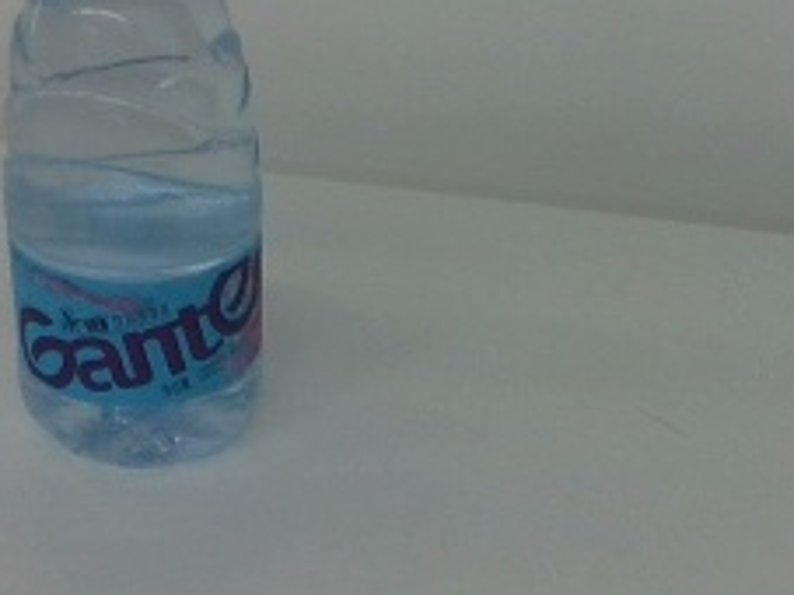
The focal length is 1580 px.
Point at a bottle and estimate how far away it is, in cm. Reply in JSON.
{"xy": [138, 176], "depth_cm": 38.7}
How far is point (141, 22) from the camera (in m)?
0.38
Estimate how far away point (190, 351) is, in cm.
40.5
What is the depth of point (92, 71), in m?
0.38
